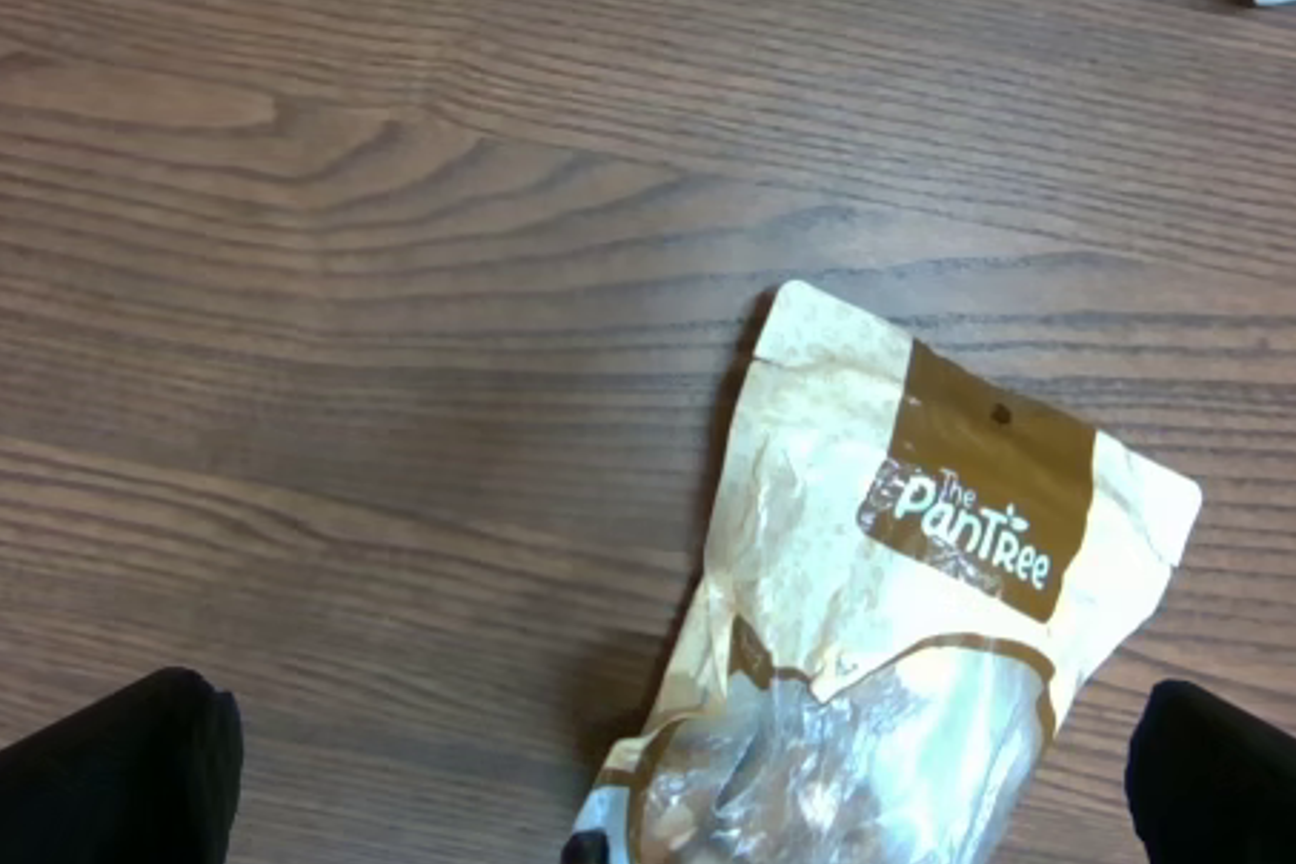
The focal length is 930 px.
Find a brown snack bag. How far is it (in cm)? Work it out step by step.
Location: (945, 533)
Endpoints: (692, 598), (1050, 735)
Size in pixels = √((1050 - 692)² + (735 - 598)²) = 383 px
Physical size ≈ 11.5 cm
Distance from the camera = focal length · physical size / size in pixels = 930 · 11.5 / 383 = 27.9 cm
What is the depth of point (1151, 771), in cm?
9.2
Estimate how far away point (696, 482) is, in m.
0.30
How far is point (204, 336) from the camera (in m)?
0.30
